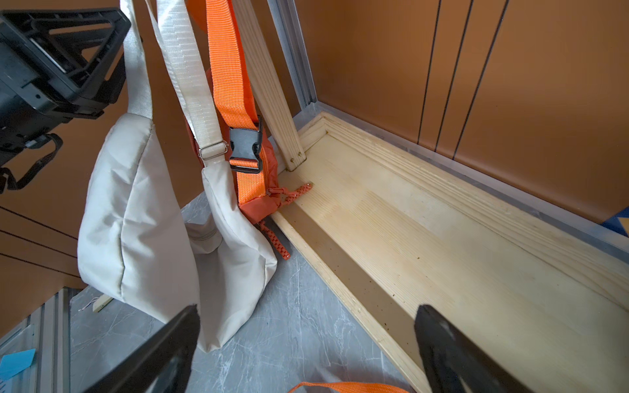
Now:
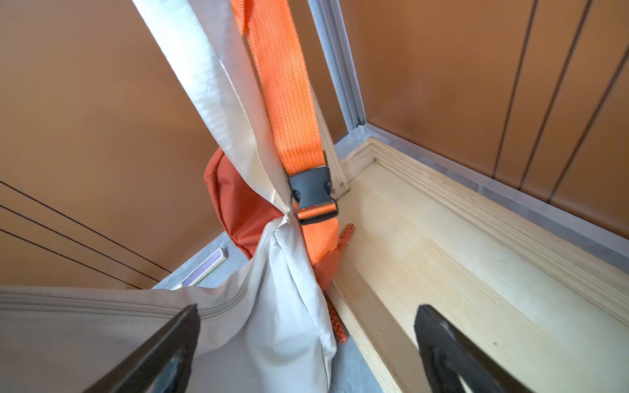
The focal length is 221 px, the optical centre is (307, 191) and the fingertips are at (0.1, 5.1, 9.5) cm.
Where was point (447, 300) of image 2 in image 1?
[386, 234]
